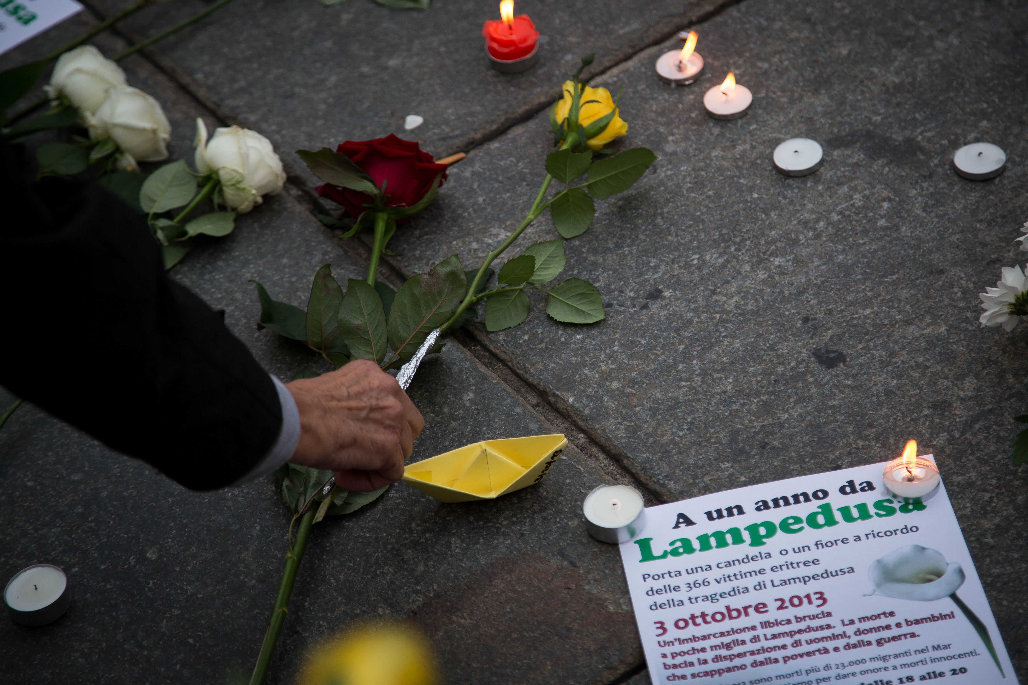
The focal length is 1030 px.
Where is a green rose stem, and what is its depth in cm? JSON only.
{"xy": [505, 244], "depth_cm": 78.1}
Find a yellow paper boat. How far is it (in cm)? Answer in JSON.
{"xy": [485, 468], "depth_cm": 69.3}
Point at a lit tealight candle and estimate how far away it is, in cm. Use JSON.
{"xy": [911, 477], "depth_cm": 66.1}
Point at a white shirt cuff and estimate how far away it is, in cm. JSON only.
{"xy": [283, 440], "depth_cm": 57.4}
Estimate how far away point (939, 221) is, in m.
0.787
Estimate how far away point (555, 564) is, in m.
0.672
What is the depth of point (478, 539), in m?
0.687
